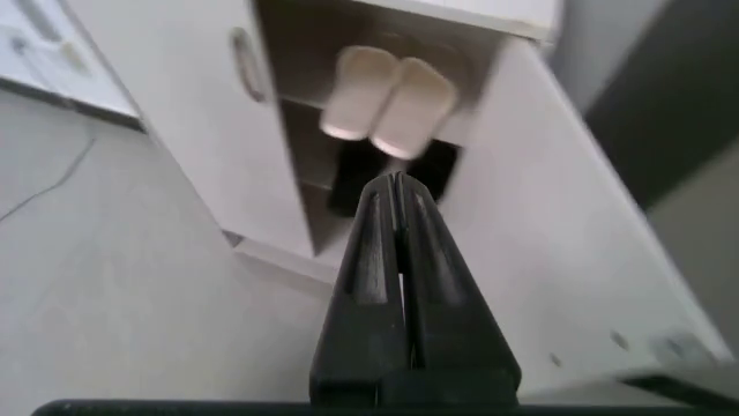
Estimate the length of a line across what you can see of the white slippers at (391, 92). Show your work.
Real size ≈ 17.7 cm
Edge pixels: (337, 76), (450, 111)
Size in the image = √((450 - 337)² + (111 - 76)²) = 118 px
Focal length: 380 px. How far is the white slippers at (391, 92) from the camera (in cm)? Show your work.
Distance = focal length × real size / size in the image = 380 × 17.7 / 118 = 57.0 cm
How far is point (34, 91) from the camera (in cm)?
134.9
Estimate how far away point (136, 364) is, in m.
0.989
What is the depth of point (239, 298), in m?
1.058
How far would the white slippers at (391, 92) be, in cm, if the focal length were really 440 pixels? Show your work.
Distance = focal length × real size / size in the image = 440 × 17.7 / 118 = 66.0 cm
